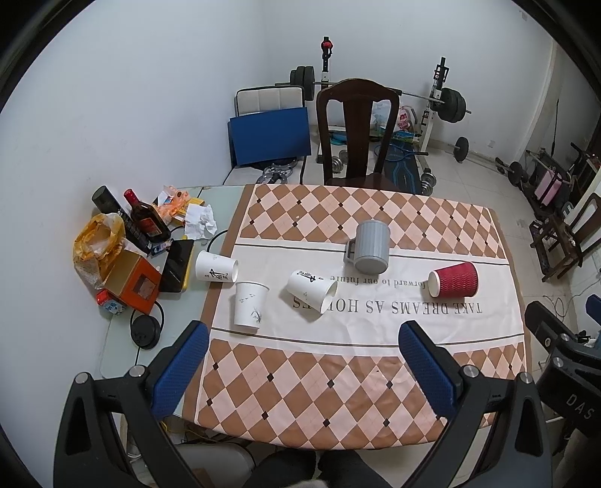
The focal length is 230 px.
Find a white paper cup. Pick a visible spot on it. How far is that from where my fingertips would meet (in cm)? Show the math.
Where the fingertips would meet: pixel (302, 314), depth ≈ 13.1 cm
White paper cup: pixel (312, 291), depth ≈ 44.5 cm
Forward = object depth - fingertip depth = 44.5 - 13.1 = 31.4 cm
Right of the fingertips ≈ 1.9 cm
Down from the fingertips ≈ 3.7 cm
Total distance = √(forward² + right² + down²) = √(31.4² + 1.9² + 3.7²) = 31.7 cm
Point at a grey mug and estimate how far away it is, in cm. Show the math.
Position in the image: (370, 247)
Edges: (364, 274), (370, 219)
Size in the image = √((370 - 364)² + (274 - 219)²) = 55 px
Actual size ≈ 12.4 cm
Depth = focal length · actual size / size in the image = 230 · 12.4 / 55 = 51.9 cm
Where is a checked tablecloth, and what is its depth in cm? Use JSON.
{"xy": [337, 375], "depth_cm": 40.8}
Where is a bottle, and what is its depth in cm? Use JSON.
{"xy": [145, 219], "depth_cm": 51.9}
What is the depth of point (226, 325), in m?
0.471
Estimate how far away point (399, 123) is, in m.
1.627
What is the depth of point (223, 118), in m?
1.024
